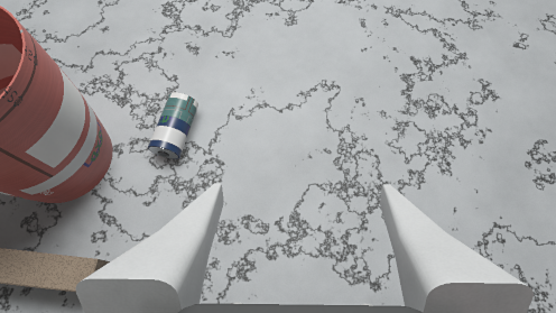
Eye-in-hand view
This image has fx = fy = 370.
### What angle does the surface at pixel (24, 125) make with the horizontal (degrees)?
89

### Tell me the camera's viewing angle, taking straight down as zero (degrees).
21

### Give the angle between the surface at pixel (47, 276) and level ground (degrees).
0

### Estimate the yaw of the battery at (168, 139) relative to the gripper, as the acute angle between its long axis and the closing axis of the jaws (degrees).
79

